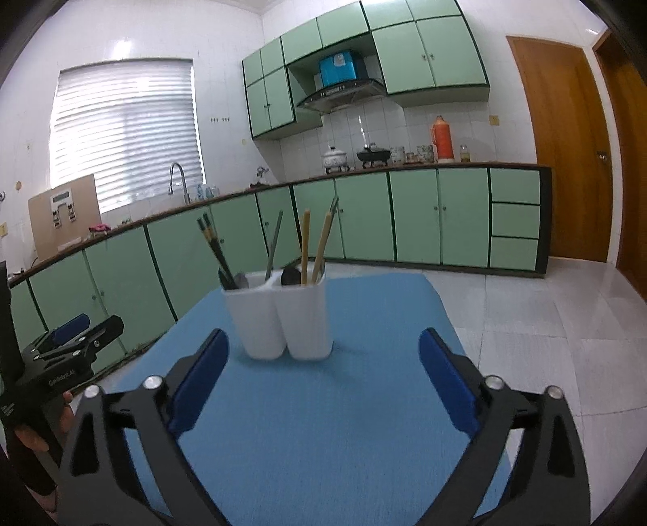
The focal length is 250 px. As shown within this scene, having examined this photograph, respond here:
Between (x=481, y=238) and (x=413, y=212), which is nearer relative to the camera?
(x=481, y=238)

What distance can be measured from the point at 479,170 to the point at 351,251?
1232 millimetres

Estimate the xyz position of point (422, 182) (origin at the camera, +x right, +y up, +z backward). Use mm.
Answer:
(676, 573, -1564)

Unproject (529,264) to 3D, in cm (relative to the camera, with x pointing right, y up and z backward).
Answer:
(141.8, 0.2, -129.7)

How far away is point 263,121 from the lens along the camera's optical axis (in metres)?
2.23

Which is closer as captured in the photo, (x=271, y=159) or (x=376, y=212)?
(x=376, y=212)

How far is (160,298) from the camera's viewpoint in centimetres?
132.2

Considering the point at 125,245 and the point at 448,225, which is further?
the point at 448,225

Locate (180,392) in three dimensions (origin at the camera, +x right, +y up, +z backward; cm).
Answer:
(-4.8, -4.2, -6.4)

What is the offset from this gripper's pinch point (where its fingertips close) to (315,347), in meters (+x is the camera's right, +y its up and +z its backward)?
(-0.015, -0.084, -0.220)

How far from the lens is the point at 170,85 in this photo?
59.62 inches

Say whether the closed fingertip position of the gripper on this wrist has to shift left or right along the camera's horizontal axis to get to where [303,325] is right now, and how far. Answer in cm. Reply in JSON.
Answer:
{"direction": "left", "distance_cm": 3.0}

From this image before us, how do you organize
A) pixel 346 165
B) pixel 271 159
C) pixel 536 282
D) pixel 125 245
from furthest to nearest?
pixel 271 159 > pixel 346 165 > pixel 536 282 > pixel 125 245

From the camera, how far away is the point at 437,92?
137.7 centimetres

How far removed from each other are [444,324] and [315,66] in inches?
103.76

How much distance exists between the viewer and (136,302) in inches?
46.60

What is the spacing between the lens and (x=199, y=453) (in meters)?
0.20

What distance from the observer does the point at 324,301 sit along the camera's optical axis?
0.34 meters

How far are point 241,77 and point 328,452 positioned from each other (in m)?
3.15

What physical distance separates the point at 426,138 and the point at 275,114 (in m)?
1.46

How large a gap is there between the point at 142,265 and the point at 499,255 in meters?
2.33

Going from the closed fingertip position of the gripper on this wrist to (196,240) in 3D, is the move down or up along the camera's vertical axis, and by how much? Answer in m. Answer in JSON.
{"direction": "up", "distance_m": 0.204}

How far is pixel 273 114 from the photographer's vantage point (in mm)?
2132

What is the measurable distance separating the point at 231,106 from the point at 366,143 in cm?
149.2

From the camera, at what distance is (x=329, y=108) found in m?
2.17

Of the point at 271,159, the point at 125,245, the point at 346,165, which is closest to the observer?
the point at 125,245

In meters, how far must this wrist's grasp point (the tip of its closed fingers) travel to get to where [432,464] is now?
0.19
